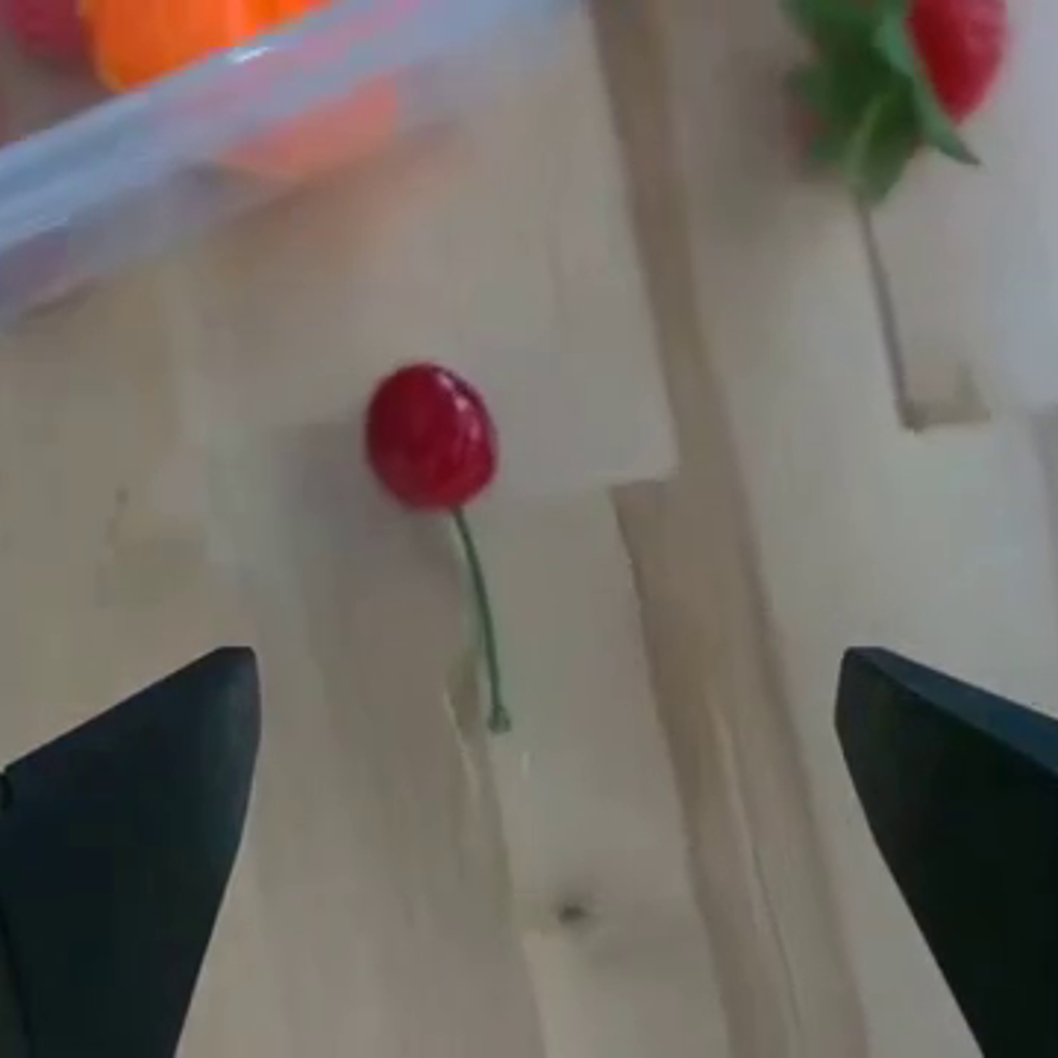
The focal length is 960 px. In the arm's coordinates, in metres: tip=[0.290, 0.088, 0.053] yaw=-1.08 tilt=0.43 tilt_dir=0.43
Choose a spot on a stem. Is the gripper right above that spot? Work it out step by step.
Stem: pixel (483, 606)
Where the gripper would land: (535, 654)
Offset right in the picture ≈ -0.010 m
Offset up in the picture ≈ 0.009 m
Picture right, in the arm's axes = (cos(yaw), sin(yaw)) = (cos(-1.08), sin(-1.08)) = (0.471, -0.882)
Picture up, in the arm's axes = (-sin(yaw), cos(yaw)) = (0.882, 0.471)
Move = offset right × picture right + offset up × picture up = -0.010 × (0.471, -0.882) + 0.009 × (0.882, 0.471) = (0.003, 0.013) m
Goal = tip + move = (0.290, 0.088) + (0.003, 0.013) = (0.293, 0.101) m
Length of the move = √(0.003² + 0.013²) = 0.013 m
Lined up (within 0.02 m)? 0.013 < 0.02, so yes
